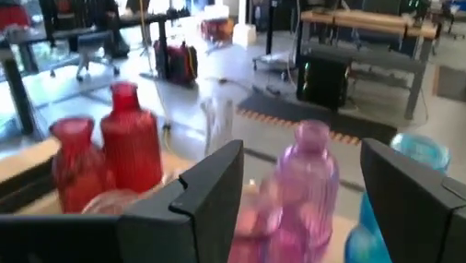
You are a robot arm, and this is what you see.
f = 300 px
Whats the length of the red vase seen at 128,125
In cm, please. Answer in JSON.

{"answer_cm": 12.9}

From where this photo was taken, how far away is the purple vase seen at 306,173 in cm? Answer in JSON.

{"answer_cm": 25.2}

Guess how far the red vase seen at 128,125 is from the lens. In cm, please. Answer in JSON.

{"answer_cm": 32.1}

